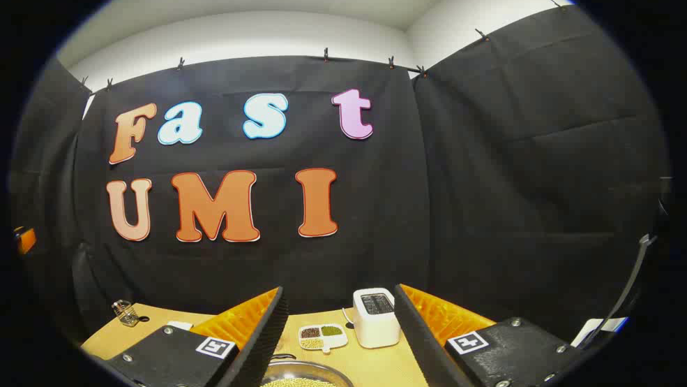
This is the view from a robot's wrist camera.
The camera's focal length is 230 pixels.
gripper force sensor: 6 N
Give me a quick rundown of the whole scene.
A wide-angle view looks past two gripper fingers with orange inner faces toward a light wooden table. On the table are a metal bowl of small pale grains, a white divided dish and a white boxy appliance. Black cloth hangs behind it all, with colourful letters spelling Fast UMI.
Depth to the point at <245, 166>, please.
78.5 cm
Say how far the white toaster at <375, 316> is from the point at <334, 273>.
40.3 cm
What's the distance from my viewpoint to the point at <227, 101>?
79.2 cm
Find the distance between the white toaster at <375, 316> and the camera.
47.1 cm
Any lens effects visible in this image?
Yes, it has a fisheye look with strong curvature and black corners.
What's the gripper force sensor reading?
The gripper force sensor reads 6 N.
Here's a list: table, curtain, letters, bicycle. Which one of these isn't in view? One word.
Bicycle
